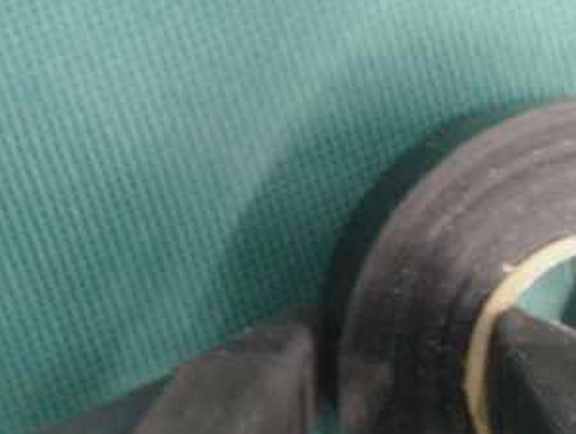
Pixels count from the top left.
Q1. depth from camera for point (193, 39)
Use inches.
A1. 6.1 inches

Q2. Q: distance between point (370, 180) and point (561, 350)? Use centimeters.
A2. 4.3 centimeters

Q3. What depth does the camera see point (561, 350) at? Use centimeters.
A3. 12.7 centimeters

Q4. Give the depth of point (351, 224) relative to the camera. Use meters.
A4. 0.158 meters

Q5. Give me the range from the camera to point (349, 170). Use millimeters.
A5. 162 millimeters

